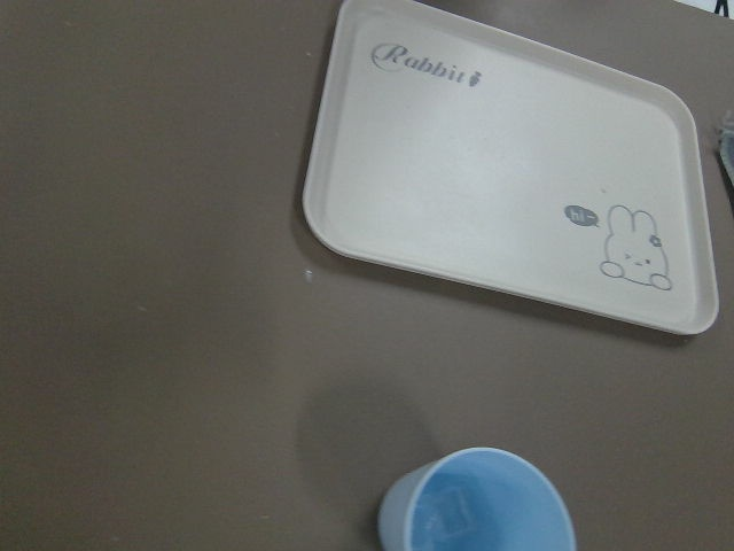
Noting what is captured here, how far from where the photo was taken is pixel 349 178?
358 mm

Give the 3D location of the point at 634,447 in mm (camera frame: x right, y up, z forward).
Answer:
(173, -109, 345)

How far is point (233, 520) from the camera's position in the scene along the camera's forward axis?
275mm

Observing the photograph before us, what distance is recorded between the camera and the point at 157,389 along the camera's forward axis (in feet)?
0.94

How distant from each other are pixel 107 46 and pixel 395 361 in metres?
0.28

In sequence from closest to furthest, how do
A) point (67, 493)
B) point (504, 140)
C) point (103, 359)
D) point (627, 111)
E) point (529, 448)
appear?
point (67, 493) → point (103, 359) → point (529, 448) → point (504, 140) → point (627, 111)

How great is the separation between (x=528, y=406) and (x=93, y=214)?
0.29 meters

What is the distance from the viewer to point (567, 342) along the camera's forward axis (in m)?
0.36

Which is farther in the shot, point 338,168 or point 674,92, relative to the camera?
point 674,92

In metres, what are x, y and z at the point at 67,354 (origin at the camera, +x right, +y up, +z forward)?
(-0.159, -0.040, 0.282)

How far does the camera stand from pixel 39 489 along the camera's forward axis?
25.9cm

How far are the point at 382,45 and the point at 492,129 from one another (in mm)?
104

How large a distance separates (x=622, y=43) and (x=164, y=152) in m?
0.40

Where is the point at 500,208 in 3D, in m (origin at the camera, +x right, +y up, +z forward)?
(0.095, 0.050, 0.381)

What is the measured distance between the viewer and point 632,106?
44.9 centimetres

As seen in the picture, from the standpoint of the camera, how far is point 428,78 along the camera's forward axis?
40.4cm

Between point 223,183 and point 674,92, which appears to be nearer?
point 223,183

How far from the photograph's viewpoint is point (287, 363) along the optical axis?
0.31 m

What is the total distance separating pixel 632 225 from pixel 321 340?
25.7 centimetres

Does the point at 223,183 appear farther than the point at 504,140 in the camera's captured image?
No

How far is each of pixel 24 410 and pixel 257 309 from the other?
12.7 cm

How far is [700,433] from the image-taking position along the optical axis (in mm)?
360

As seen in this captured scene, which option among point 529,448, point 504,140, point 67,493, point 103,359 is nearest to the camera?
point 67,493
